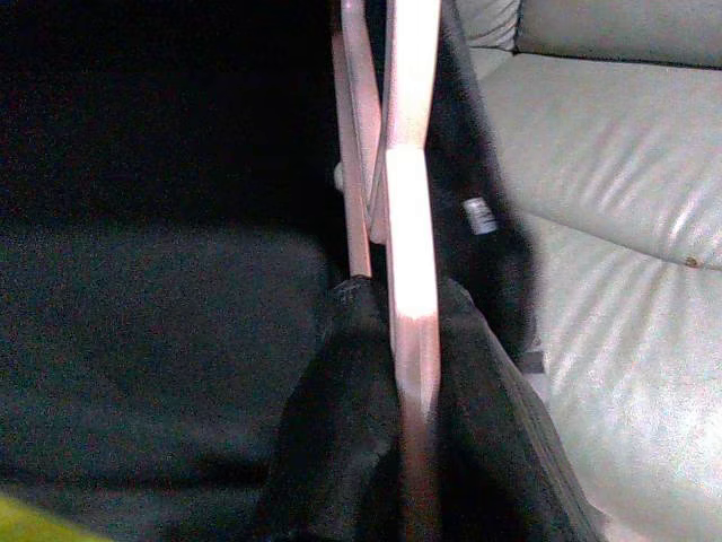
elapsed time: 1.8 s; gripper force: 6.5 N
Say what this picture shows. A pinkish bar-like frame stands upright amid dark fabric, beside a pale, wrinkled leather-like seat.
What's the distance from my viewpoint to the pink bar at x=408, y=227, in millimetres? The depth is 73 mm.
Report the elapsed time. 1.8 s
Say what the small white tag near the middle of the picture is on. A dark, blurry piece of material
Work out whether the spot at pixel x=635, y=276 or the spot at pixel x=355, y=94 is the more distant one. The spot at pixel x=635, y=276 is more distant.
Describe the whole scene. Pale pink bars run up the middle of a grainy, dim view, with black material around them. On the right is a light grey, creased surface like a leather sofa, while the left is mostly dark. A bit of bright yellow shows in the bottom-left corner.
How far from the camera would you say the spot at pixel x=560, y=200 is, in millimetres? I'd estimate 516 mm.
